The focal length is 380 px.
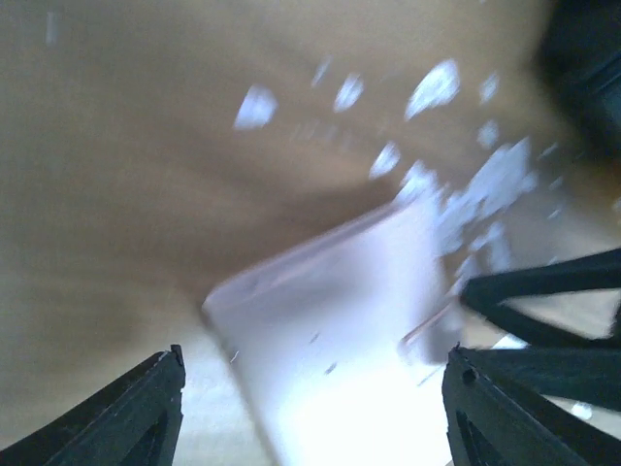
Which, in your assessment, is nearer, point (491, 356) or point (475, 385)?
point (475, 385)

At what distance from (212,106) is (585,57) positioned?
0.469ft

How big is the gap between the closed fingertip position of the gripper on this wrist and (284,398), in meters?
0.03

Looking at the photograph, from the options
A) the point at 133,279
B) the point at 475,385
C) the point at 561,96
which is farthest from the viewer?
the point at 561,96

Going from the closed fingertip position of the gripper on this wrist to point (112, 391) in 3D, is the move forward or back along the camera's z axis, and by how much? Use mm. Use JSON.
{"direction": "back", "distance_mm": 24}

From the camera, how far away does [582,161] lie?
0.20 meters

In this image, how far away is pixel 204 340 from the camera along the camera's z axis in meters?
0.12

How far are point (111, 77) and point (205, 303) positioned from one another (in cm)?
6.5

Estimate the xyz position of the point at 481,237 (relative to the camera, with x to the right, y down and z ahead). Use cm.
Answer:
(7.7, 0.0, 16.9)

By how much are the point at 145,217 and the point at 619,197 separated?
10.18 inches

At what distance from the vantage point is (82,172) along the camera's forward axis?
0.310 ft

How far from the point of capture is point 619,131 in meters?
0.16

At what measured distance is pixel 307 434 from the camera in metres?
0.12

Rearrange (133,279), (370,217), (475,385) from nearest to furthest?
(475,385) < (133,279) < (370,217)

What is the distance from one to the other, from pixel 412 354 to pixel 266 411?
54mm

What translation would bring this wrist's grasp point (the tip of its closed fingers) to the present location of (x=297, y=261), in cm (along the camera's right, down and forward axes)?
(-0.4, -2.7, 1.9)

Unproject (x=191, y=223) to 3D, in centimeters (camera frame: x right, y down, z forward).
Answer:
(-3.4, -0.4, 10.9)

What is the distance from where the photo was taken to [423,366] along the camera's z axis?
137mm

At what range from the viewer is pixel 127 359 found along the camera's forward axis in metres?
0.11

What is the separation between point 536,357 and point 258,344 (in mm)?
80

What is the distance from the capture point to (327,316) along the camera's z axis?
11.4 centimetres

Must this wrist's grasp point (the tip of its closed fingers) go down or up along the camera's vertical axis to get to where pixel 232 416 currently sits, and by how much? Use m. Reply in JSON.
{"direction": "down", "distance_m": 0.024}

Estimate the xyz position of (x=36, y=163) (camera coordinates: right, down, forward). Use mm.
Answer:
(-65, -18, 90)

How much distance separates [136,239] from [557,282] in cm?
15.2

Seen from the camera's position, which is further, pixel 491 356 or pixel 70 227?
pixel 491 356

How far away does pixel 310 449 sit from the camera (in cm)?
12.4

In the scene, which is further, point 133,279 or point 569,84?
point 569,84
